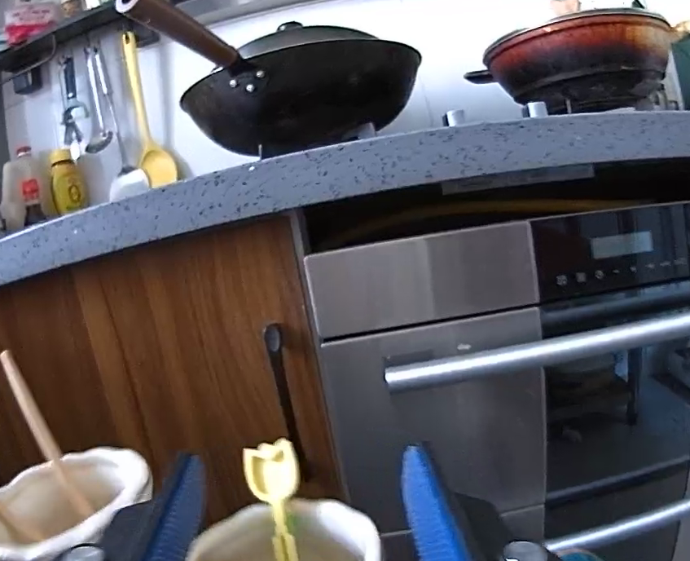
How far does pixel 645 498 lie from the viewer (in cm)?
45.6

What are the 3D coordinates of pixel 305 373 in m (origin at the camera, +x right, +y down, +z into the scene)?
(-0.035, 0.081, 0.436)

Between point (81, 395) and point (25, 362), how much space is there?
7.5cm

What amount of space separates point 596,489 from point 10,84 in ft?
4.422

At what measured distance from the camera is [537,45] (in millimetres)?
609

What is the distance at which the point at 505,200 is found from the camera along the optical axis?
501 millimetres

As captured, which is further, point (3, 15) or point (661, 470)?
point (3, 15)

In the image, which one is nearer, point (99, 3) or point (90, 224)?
point (90, 224)

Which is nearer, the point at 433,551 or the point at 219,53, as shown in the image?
the point at 433,551

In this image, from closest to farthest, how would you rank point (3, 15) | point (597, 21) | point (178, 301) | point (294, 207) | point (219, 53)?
point (294, 207)
point (178, 301)
point (219, 53)
point (597, 21)
point (3, 15)

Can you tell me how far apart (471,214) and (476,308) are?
3.65 inches

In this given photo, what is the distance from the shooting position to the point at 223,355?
43.8 cm

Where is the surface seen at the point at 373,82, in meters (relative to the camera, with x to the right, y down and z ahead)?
(0.041, -0.264, 0.635)

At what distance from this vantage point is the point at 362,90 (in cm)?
63.3

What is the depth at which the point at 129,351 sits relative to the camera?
0.438 metres

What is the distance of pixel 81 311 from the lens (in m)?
0.434

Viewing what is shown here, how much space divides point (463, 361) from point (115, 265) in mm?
318

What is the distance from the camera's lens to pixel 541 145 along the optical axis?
0.380m

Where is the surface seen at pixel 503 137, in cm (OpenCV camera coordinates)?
(12.7, -11.6, 38.0)

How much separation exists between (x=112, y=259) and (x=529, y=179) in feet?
1.413

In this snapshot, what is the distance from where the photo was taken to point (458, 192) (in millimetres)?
521

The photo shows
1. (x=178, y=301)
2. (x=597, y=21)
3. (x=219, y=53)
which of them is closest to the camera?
(x=178, y=301)

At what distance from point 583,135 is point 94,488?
42.5cm
